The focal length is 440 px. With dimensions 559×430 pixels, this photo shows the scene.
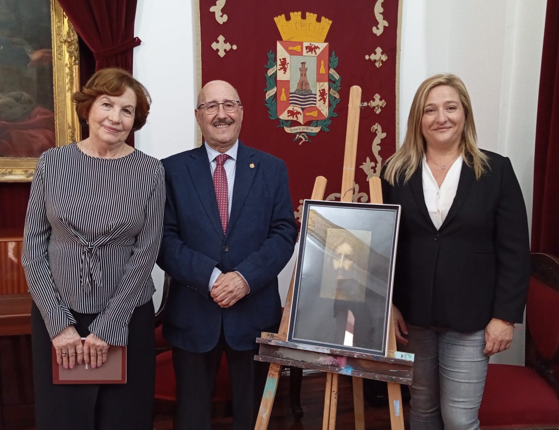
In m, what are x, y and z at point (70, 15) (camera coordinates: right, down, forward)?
(-1.16, -1.11, 2.42)

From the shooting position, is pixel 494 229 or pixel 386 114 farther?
pixel 386 114

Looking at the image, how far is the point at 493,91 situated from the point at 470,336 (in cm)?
172

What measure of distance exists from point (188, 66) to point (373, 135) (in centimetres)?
132

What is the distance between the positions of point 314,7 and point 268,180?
172cm

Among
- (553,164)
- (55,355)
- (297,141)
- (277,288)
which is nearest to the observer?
(55,355)

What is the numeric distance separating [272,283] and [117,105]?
2.84 feet

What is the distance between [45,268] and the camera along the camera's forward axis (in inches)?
56.8

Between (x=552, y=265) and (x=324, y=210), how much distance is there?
3.48 feet

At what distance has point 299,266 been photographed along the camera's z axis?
1.58 metres

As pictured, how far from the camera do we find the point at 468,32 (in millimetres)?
2855

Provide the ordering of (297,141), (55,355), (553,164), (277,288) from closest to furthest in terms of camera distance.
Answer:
(55,355)
(277,288)
(553,164)
(297,141)

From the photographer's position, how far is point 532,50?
7.72 feet

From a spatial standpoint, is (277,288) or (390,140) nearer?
(277,288)

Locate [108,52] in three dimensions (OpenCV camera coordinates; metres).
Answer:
(-0.98, -0.93, 2.50)

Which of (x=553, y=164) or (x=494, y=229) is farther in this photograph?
(x=553, y=164)

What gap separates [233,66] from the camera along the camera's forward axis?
2795 mm

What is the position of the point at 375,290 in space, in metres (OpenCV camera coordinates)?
(0.33, 0.26, 1.49)

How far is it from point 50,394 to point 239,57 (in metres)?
2.15

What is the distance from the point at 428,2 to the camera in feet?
10.1

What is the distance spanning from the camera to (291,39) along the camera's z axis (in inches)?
113

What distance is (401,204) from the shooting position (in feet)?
5.17

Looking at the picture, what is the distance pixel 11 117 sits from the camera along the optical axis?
2.48 m
